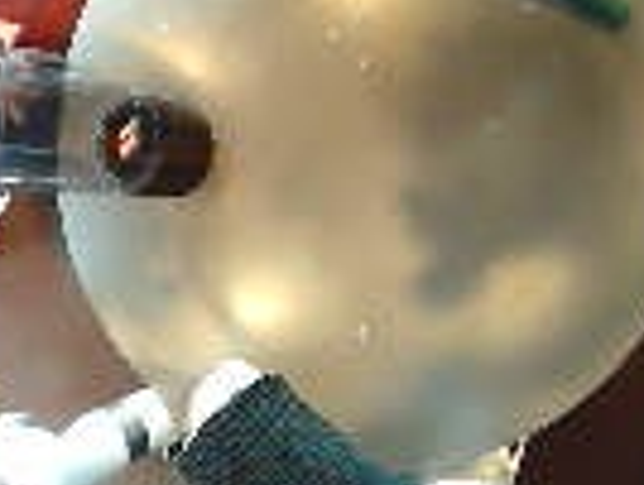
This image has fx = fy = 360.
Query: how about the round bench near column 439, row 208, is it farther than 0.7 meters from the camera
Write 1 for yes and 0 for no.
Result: 0
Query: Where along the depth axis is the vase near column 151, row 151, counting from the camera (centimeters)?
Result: Around 33.2 centimeters.
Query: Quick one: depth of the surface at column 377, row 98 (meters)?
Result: Around 0.337 meters.
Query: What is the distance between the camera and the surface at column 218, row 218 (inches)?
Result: Around 16.4 inches.
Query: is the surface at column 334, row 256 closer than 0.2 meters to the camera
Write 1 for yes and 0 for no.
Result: 0
